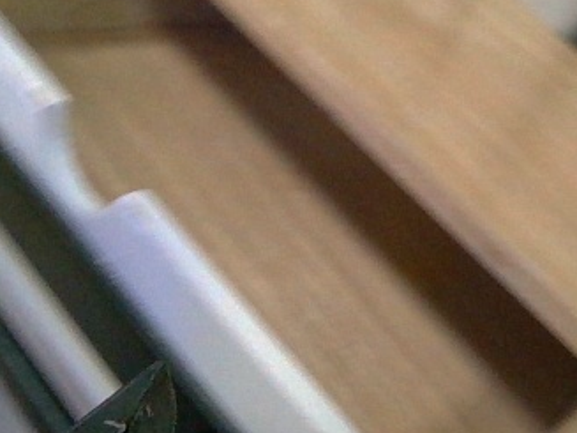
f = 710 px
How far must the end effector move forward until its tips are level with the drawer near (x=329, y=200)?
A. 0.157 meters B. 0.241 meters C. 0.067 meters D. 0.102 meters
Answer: B
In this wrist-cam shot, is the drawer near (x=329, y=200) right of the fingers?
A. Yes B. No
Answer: B
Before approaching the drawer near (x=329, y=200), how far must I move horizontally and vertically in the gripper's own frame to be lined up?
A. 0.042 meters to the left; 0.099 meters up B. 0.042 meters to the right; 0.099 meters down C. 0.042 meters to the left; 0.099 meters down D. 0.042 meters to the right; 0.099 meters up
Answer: C
